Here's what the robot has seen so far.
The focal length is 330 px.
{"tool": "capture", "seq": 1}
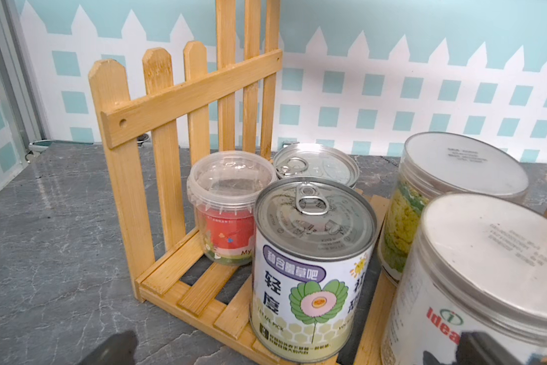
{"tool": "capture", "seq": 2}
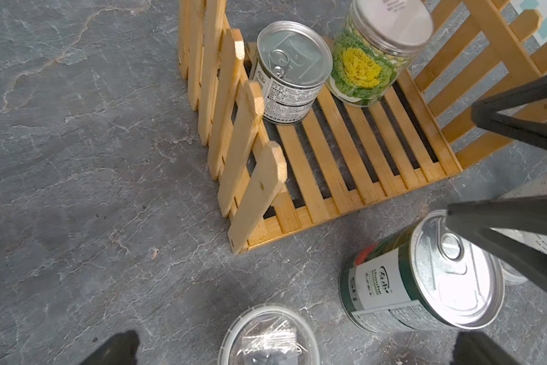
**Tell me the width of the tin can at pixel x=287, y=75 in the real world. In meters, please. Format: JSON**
{"value_m": 0.068}

